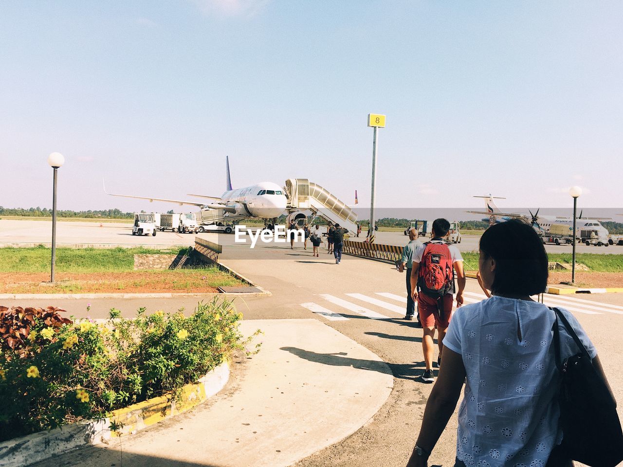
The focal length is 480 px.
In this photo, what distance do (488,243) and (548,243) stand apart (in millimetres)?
51441

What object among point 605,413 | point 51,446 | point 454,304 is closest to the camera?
point 605,413

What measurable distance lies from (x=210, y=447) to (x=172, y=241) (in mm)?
34928

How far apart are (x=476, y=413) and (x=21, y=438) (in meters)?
3.43

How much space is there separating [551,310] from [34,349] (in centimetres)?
428

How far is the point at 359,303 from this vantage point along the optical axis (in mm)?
11906

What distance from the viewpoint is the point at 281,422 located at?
4594 mm

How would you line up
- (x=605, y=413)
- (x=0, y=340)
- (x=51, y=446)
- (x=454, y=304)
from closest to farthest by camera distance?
(x=605, y=413)
(x=51, y=446)
(x=0, y=340)
(x=454, y=304)

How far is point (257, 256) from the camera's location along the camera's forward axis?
24.8m

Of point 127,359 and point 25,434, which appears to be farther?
point 127,359

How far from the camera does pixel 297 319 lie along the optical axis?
9594 mm

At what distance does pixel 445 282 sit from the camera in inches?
226

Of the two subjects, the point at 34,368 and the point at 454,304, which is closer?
the point at 34,368

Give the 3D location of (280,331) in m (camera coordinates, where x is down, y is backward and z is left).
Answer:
(1.71, -8.44, 0.54)

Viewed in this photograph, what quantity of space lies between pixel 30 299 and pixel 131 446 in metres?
8.50

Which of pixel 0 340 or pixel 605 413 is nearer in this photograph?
pixel 605 413

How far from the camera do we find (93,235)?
43406mm

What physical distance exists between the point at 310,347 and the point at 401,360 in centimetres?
138

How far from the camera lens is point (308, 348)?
733 centimetres

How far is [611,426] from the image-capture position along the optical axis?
65.4 inches

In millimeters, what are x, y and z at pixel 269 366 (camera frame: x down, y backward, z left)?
(1752, -6344, 548)

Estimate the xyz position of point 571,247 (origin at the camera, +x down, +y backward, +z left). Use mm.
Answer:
(1269, -44094, -23796)

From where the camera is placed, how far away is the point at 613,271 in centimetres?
2425
